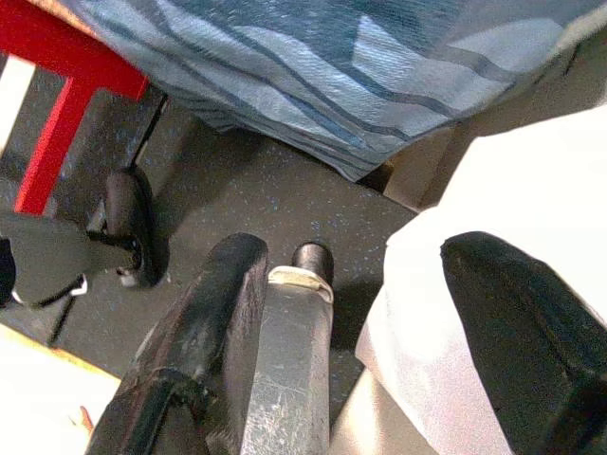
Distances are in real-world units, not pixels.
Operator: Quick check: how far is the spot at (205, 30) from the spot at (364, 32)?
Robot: Around 10.9 centimetres.
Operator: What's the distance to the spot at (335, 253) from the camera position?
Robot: Around 62.9 centimetres.
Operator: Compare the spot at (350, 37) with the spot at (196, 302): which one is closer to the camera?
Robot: The spot at (196, 302).
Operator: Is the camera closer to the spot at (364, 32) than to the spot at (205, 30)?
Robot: Yes.
